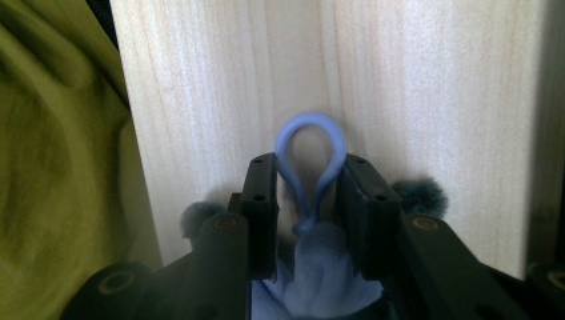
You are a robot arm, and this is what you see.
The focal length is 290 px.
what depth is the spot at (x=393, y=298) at Around 3 inches.
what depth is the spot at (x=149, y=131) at Around 5 inches.
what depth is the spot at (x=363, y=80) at Around 4 inches.
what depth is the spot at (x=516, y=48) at Around 3 inches.
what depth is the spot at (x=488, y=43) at Around 4 inches.
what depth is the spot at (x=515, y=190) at Around 4 inches.
